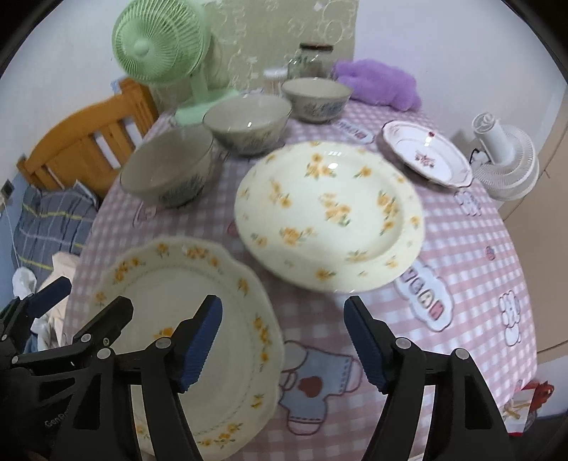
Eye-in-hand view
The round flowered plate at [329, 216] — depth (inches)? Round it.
Somewhere near 10 inches.
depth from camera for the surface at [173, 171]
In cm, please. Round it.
26 centimetres or so.
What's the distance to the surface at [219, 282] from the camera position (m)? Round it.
0.19 metres, roughly.
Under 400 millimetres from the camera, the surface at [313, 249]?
Yep
